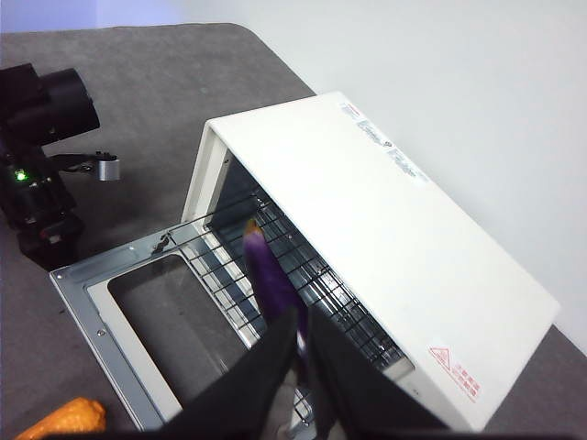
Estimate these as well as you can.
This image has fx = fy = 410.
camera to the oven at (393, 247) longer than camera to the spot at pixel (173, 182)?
No

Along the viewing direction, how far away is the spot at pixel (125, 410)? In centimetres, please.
~40.7 centimetres

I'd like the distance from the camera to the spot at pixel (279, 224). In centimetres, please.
~56.7 centimetres

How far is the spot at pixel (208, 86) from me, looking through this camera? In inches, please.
~30.6 inches

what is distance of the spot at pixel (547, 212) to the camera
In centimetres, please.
~65.5 centimetres

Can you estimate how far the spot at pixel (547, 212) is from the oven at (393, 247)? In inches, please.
~15.8 inches

